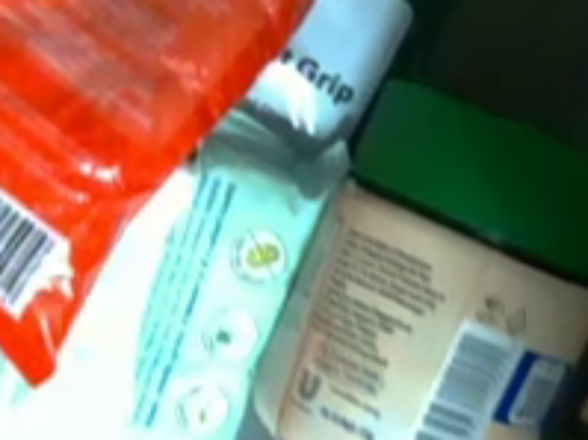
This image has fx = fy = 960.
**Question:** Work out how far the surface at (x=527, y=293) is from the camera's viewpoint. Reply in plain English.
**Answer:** Roughly 19.2cm from the viewpoint.

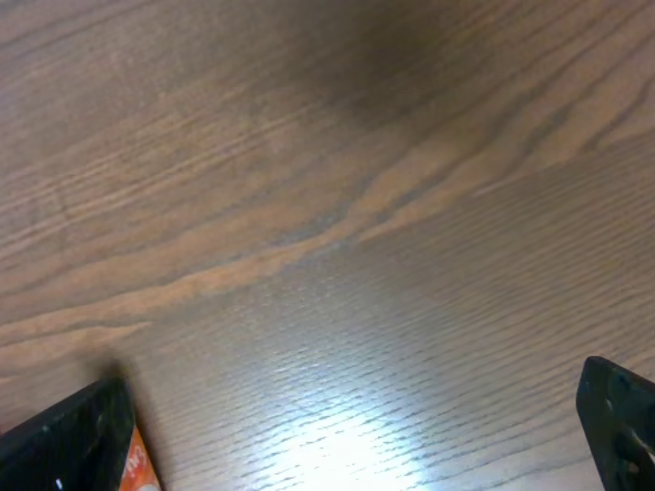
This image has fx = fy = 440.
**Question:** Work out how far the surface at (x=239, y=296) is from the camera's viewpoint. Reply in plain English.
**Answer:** Roughly 27.6cm from the viewpoint.

